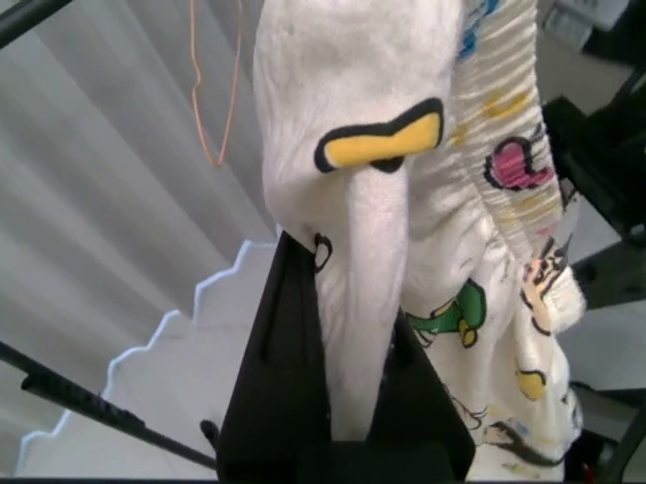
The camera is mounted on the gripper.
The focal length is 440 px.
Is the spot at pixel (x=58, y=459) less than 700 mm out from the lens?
No.
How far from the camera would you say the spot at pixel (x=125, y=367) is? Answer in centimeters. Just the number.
148.4
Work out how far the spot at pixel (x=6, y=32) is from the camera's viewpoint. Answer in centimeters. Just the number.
39.7
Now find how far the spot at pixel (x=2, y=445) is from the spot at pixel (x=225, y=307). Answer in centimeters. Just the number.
85.1
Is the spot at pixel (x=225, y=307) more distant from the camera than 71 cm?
Yes.
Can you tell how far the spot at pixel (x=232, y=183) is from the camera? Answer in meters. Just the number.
1.410
